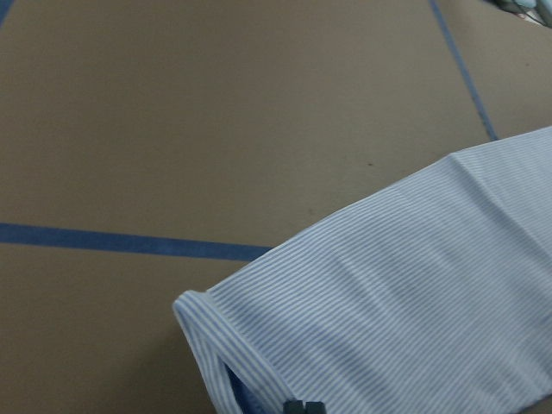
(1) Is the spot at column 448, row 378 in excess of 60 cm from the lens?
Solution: no
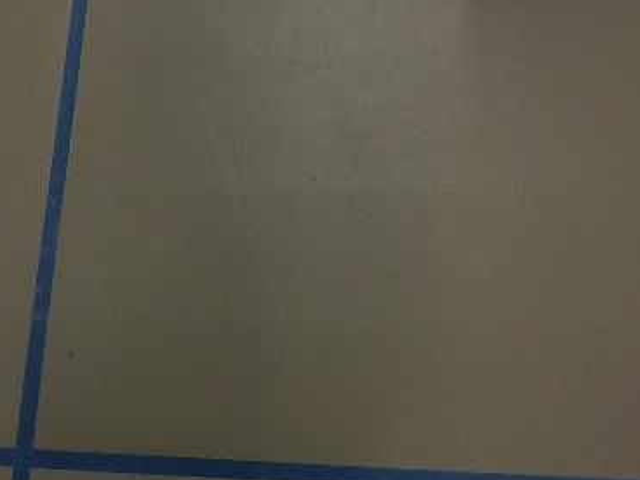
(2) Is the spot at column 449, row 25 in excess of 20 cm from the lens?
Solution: yes
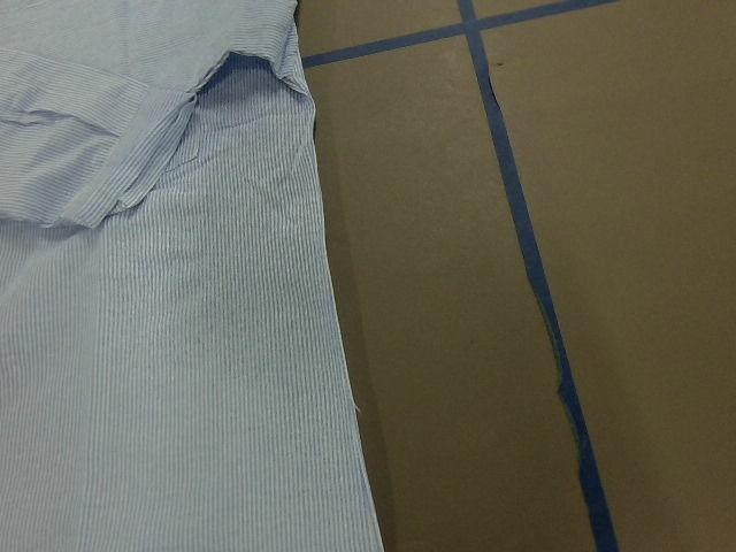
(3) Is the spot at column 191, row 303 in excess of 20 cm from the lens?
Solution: yes
